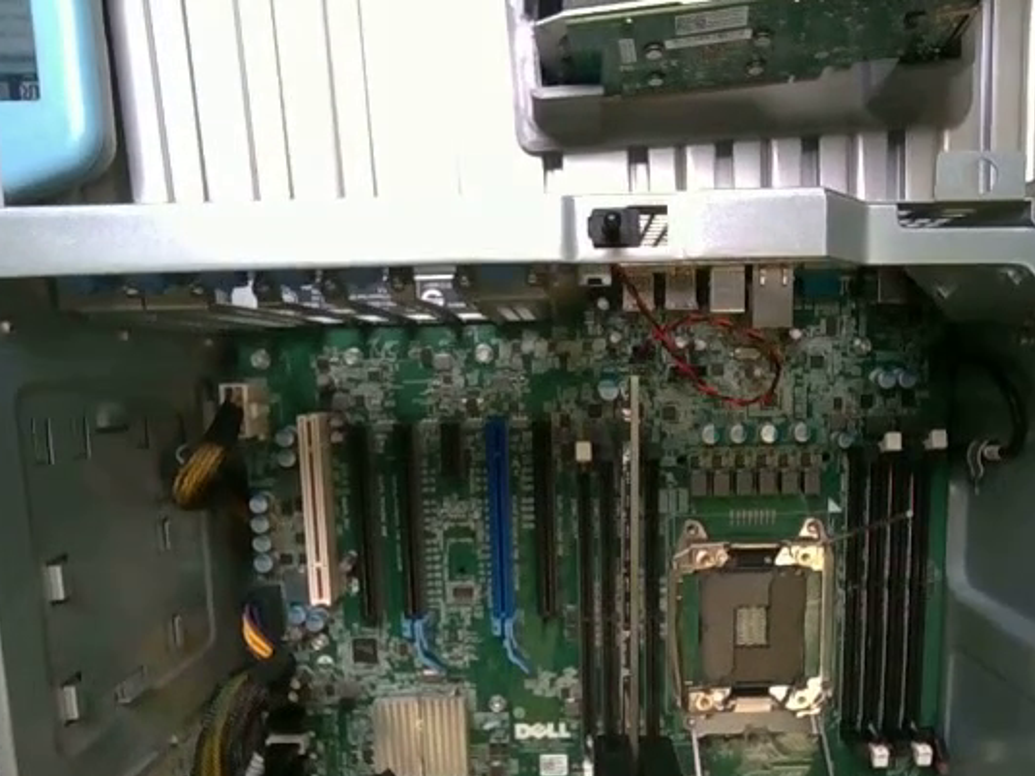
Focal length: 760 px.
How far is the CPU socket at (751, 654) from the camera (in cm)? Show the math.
Physical span ≈ 8.6 cm
Opposite edges: (751, 542), (751, 724)
Span in pixels = 724 - 542 = 182 px
Depth = focal length · physical span / span in pixels = 760 · 8.6 / 182 = 35.9 cm
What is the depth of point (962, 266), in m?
0.209
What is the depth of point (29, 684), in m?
0.218
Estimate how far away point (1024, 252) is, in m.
0.205
